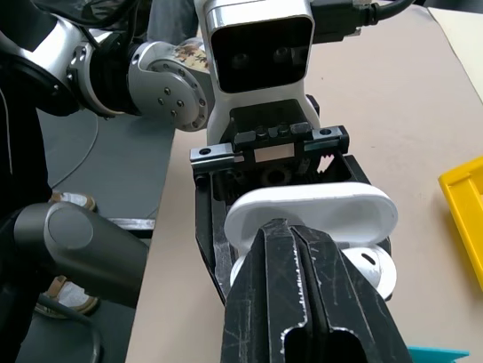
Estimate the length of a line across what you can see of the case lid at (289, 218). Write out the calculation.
Physical size ~ 5.5 cm
Endpoints: (225, 222), (397, 212)
Apparent size = sqrt((397 - 225)**2 + (222 - 212)**2) = 172 px
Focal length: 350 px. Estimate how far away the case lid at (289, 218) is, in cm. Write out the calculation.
Depth = focal length * physical size / apparent size = 350 * 5.5 / 172 = 11.2 cm
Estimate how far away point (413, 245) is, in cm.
31.2
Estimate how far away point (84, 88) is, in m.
0.279
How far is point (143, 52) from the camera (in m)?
0.249
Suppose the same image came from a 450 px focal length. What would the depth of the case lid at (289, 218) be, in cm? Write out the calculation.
Depth = focal length * physical size / apparent size = 450 * 5.5 / 172 = 14.4 cm
